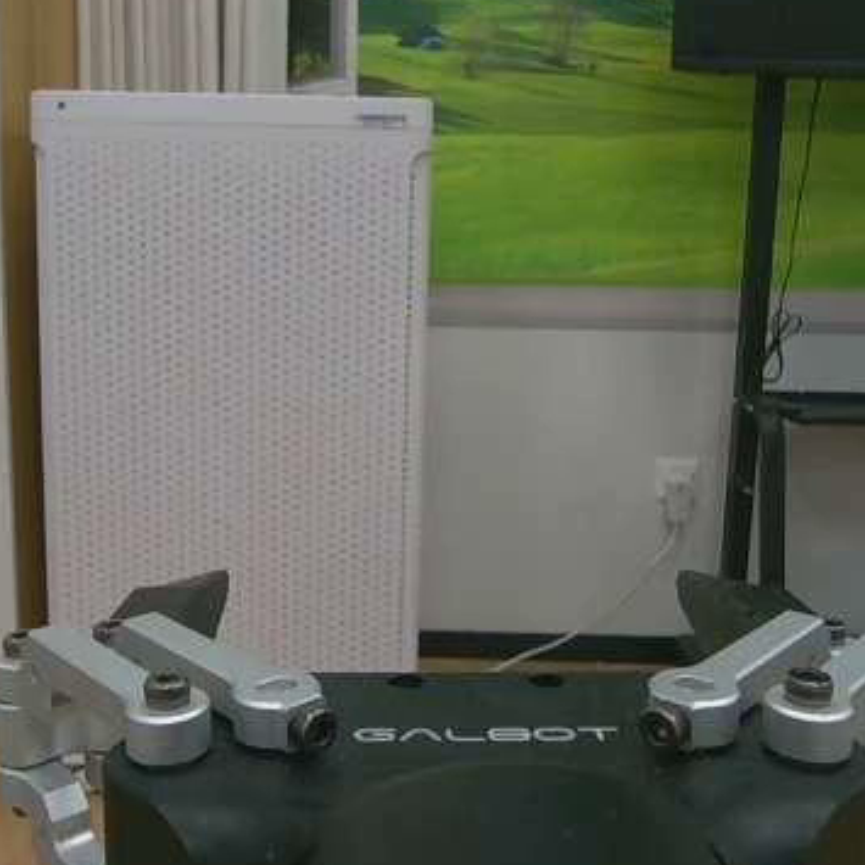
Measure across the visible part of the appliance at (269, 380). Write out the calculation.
Actual size ≈ 54.8 cm
Opposite edges: (43, 375), (423, 385)
Apparent size = sqrt((423 - 43)^2 + (385 - 375)^2) = 380 px
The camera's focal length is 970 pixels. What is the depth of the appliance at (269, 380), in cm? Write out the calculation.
Distance from the camera = focal length * actual size / apparent size = 970 * 54.8 / 380 = 139.9 cm
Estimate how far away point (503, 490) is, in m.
1.95
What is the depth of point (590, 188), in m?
1.85
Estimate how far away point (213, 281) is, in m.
1.36
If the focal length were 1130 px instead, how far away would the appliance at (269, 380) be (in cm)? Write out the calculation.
Distance from the camera = focal length * actual size / apparent size = 1130 * 54.8 / 380 = 163.0 cm
